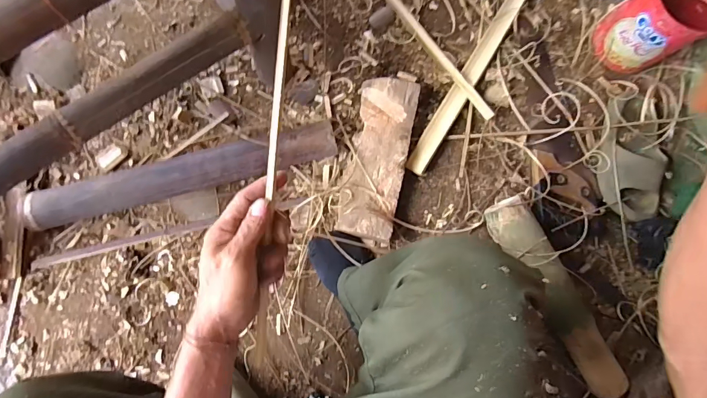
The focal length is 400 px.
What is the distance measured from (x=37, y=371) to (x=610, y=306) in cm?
100.3

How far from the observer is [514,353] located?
283mm

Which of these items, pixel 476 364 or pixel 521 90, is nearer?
pixel 476 364

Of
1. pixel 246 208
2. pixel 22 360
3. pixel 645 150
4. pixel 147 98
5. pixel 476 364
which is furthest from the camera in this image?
pixel 645 150

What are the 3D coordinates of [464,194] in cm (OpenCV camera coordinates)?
(20.9, -0.8, 76.3)

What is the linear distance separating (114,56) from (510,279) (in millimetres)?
834

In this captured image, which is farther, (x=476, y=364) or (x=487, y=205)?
(x=487, y=205)

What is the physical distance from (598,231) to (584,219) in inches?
2.34

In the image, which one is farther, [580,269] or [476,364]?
[580,269]

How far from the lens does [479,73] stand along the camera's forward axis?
787 mm

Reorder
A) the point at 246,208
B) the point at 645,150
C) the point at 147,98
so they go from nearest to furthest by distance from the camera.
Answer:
1. the point at 246,208
2. the point at 147,98
3. the point at 645,150

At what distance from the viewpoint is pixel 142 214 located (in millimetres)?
730

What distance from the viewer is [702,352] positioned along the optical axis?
1.009 feet

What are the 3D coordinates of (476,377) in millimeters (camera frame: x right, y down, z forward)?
(87, 127, 284)

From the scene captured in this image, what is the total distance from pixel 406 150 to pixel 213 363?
1.657ft

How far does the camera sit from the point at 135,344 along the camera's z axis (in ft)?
2.265

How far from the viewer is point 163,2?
80.8 cm

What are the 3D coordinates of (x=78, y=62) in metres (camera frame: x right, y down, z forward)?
(-0.535, -0.265, 0.773)

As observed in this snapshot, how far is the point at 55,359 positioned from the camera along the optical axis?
667 millimetres

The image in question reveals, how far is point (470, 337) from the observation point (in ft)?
0.896

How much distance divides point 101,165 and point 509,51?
815 mm

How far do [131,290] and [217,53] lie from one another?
0.439 meters

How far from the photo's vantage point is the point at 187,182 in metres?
0.708
